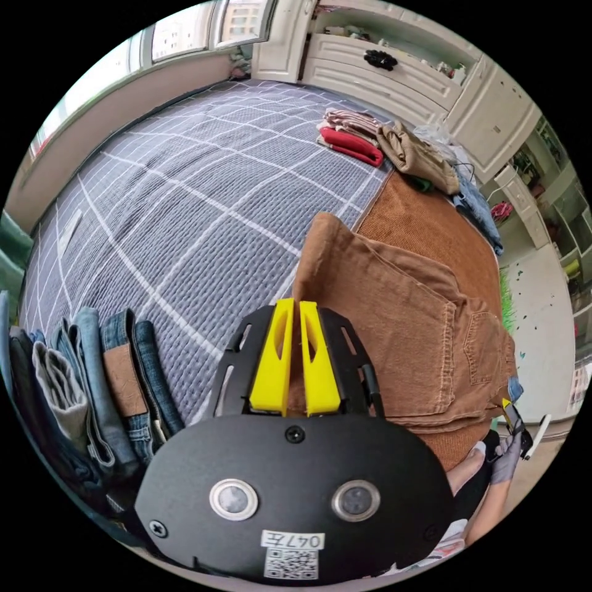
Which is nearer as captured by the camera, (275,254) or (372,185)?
(275,254)

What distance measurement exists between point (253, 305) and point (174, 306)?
27.3 cm

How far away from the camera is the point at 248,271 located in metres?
0.560

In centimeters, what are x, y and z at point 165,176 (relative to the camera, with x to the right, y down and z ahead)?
(-72.6, -68.9, 63.2)

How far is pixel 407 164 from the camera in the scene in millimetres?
800

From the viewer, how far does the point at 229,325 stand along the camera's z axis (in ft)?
1.638

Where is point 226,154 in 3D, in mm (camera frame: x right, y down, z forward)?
(-416, -859, 747)

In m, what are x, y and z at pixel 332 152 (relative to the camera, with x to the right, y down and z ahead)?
(0.231, -0.982, 0.884)

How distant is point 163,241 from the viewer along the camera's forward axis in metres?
0.548

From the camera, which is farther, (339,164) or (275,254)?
(339,164)

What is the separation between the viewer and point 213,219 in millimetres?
602

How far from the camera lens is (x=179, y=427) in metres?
0.361

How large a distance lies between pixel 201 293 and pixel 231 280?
0.110 metres

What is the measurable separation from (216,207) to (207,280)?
339mm

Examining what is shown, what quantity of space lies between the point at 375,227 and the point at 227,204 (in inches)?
26.52

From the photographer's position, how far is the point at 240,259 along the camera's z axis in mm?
569

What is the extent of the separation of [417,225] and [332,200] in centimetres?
53.6

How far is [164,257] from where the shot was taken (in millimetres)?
532

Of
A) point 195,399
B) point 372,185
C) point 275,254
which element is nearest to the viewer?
point 195,399

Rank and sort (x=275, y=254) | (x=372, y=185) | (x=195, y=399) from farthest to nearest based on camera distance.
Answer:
1. (x=372, y=185)
2. (x=275, y=254)
3. (x=195, y=399)

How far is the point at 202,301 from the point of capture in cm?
51.2

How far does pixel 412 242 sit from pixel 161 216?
3.968 feet
